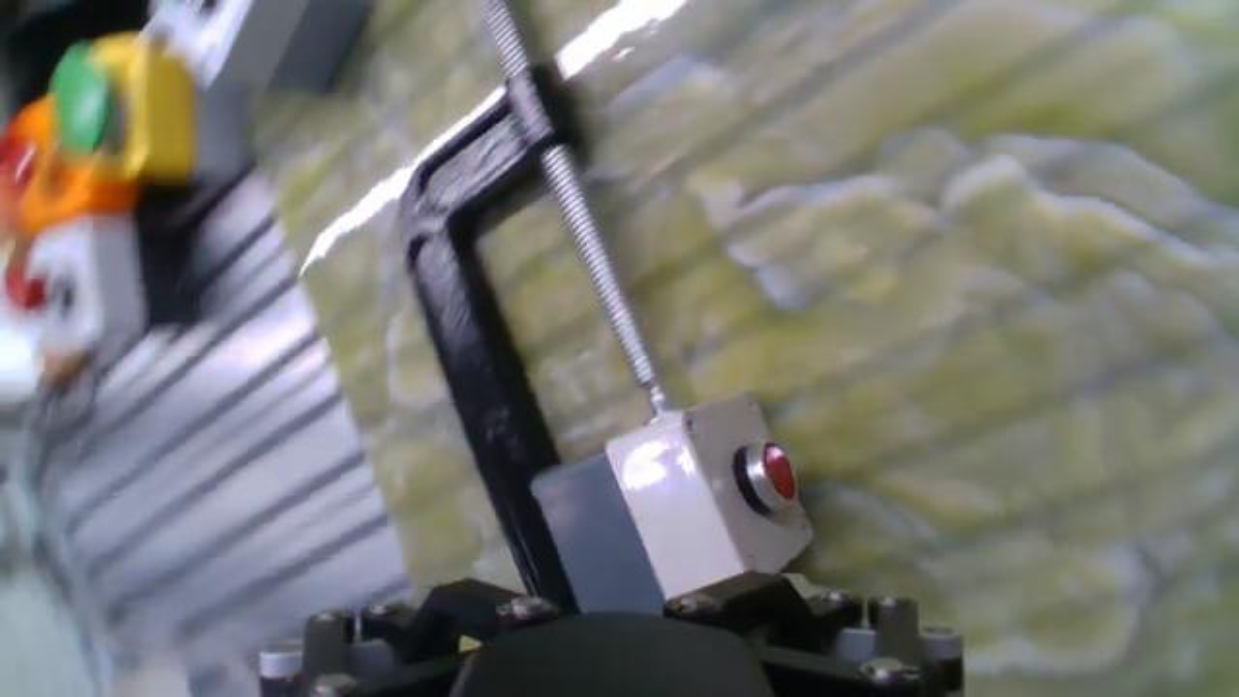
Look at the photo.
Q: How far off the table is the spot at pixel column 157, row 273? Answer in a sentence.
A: Its height is 2.0 centimetres.
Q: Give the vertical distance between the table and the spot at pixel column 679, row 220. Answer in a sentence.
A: Its height is 0.0 centimetres.
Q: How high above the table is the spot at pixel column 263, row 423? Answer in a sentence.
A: Its height is 0.0 centimetres.
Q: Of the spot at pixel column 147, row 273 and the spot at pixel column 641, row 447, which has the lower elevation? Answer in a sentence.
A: The spot at pixel column 147, row 273 is lower.
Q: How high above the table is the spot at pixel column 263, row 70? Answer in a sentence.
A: Its height is 4.6 centimetres.
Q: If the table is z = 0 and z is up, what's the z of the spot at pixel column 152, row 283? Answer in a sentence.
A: It's 2.5 centimetres up.
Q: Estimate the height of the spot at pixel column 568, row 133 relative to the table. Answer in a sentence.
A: It's 1.5 centimetres up.
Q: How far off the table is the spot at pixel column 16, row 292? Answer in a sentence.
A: Its height is 8.5 centimetres.
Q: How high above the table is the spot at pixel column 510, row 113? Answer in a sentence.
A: Its height is 2.2 centimetres.
